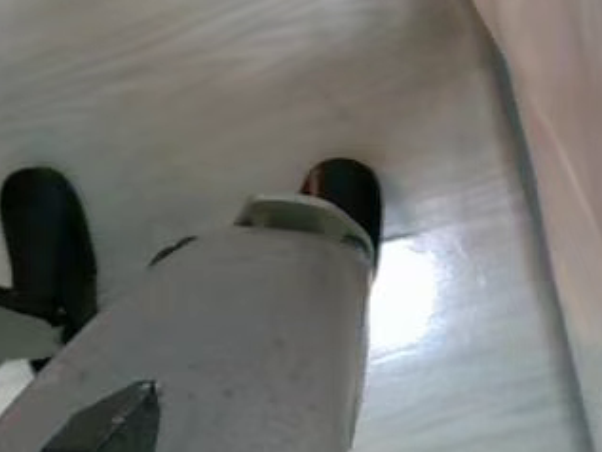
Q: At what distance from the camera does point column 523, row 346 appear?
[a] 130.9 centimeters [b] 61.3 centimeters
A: [b]
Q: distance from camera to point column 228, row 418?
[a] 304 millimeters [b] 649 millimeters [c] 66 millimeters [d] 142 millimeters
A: [d]
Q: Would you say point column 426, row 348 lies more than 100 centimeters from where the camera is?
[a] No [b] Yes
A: [a]
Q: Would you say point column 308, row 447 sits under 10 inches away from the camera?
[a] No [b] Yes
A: [b]
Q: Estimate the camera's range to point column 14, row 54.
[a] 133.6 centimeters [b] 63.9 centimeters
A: [b]
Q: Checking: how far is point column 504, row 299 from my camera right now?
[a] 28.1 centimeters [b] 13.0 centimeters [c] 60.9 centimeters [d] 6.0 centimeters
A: [c]
